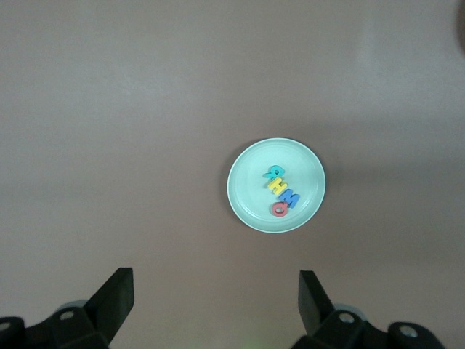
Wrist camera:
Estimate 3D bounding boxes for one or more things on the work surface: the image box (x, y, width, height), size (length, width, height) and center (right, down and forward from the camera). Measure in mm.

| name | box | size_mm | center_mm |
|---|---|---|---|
| light turquoise plate | [227, 138, 99, 95] | [196, 194, 19] | [90, 24, 586] |

